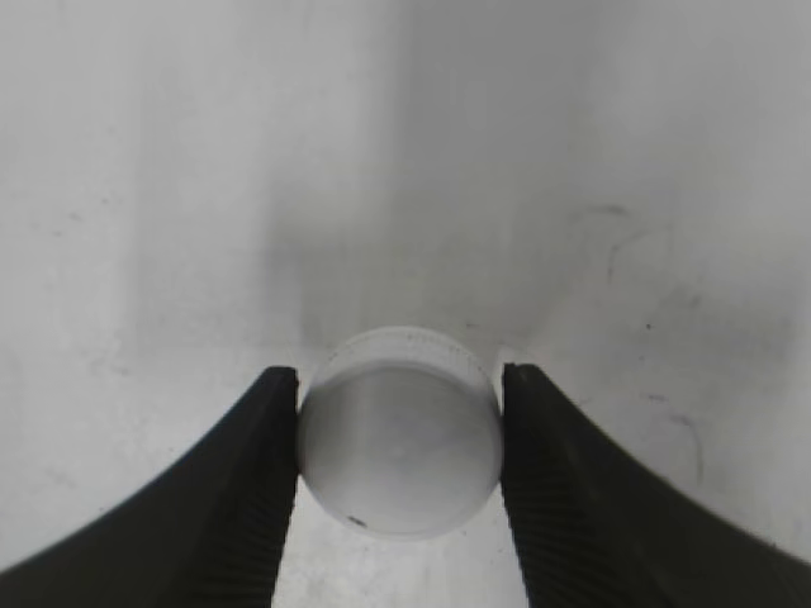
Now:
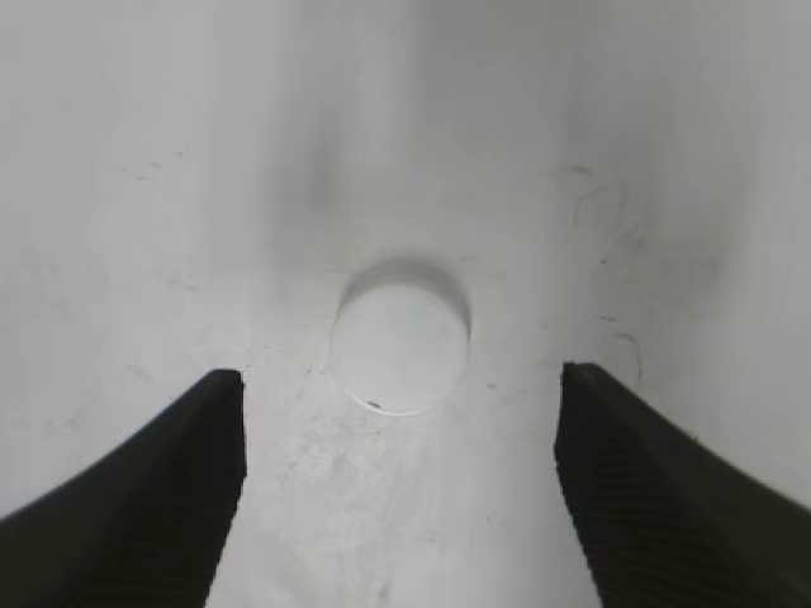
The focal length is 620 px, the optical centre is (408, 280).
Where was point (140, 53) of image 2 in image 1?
[44, 79]
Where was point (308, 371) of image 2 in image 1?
hidden
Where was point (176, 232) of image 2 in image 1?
[99, 302]
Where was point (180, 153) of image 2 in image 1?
[100, 203]
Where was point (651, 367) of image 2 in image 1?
[715, 459]
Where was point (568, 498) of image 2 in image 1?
on the gripper
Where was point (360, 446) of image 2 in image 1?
[343, 566]
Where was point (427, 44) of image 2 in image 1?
[411, 55]
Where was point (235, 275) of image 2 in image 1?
[175, 354]
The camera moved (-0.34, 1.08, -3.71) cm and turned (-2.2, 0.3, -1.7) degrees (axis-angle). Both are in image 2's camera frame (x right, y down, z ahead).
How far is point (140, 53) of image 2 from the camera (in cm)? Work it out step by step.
Same point in image 1: (44, 79)
Lens distortion: small
Corrected for the turn = (44, 79) rotated by (2.2, -0.3, 1.7) degrees = (41, 41)
Disparity in x = 41 - 140 = -99 px
Pixels from centre = 41 - 408 = -367 px
Depth = (focal length * move right - pixels from centre * move ahead) / disparity = (620 * (-0.34) - (-367) * (-3.71)) / (-99) = (-210.8 - 1361.57) / (-99) = -1572.37 / (-99) = 15.9 cm
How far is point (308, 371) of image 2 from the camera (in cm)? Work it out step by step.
Same point in image 1: hidden, so can't triangulate
Estimated depth ≈ 17.9 cm
